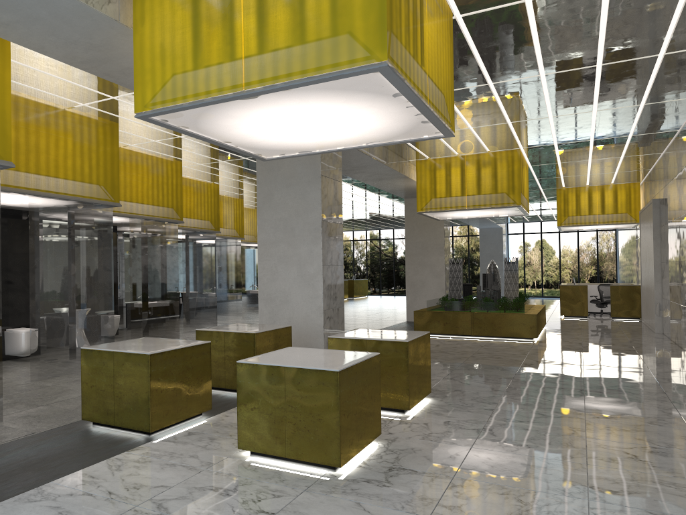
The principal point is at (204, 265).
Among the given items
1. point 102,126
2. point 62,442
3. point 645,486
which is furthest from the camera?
point 102,126

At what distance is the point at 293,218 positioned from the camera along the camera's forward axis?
13053 mm

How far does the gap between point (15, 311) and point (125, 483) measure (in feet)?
32.7

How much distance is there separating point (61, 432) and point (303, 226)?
726 cm

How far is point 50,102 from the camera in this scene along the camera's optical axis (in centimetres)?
1221

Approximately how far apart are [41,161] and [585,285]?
24.6m

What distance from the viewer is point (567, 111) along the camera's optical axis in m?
13.4

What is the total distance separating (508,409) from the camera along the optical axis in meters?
9.08

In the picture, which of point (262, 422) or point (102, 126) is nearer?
point (262, 422)

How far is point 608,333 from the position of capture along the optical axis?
63.9 ft

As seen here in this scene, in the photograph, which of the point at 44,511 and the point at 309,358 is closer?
the point at 44,511

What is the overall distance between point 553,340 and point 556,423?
11.0 metres

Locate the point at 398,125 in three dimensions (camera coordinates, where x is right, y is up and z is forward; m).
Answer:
(2.58, 1.87, 7.58)

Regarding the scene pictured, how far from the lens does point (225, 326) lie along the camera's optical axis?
36.8ft

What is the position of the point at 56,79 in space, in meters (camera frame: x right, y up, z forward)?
(-2.77, 3.53, 10.81)

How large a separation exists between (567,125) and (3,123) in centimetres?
1386

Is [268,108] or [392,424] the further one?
[392,424]

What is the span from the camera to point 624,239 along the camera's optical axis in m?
35.1

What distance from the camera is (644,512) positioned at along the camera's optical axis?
5.20m

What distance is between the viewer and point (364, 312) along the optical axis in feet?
101

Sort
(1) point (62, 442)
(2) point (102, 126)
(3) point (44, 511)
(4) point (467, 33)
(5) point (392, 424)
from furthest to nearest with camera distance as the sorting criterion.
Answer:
1. (2) point (102, 126)
2. (4) point (467, 33)
3. (5) point (392, 424)
4. (1) point (62, 442)
5. (3) point (44, 511)

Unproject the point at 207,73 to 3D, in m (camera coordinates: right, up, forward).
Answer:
(0.04, 2.16, 6.41)

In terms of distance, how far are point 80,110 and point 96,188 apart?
1771mm
